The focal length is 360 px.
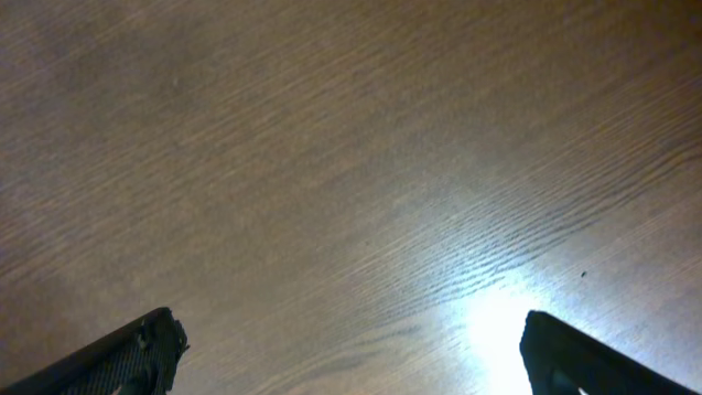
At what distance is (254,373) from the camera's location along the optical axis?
26.0 centimetres

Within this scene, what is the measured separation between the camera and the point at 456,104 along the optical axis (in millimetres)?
252

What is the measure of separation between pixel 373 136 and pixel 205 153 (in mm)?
113

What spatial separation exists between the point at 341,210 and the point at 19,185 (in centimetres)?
20.5

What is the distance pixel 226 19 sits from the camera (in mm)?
225

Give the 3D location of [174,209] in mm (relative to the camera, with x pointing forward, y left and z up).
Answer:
(236, 117, -8)

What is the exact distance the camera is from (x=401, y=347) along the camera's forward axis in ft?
0.89

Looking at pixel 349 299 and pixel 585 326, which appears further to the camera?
pixel 585 326

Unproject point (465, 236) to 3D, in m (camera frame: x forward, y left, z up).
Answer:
(0.266, -0.085, -0.029)

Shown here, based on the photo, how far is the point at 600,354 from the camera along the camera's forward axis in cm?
6.8

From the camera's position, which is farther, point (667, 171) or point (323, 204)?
point (667, 171)

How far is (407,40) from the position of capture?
241mm

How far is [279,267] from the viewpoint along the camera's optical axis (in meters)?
0.25

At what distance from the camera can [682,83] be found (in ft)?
0.89

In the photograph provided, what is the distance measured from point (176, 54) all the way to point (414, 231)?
7.79 inches

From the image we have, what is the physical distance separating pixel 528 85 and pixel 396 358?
0.22 metres

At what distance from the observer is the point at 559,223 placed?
0.902 feet

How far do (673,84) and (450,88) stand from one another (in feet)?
0.58

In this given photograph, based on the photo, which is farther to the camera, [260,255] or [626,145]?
[626,145]

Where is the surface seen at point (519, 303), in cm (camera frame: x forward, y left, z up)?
(28.0, -13.2, -8.3)

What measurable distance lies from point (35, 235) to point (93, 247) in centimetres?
3.5
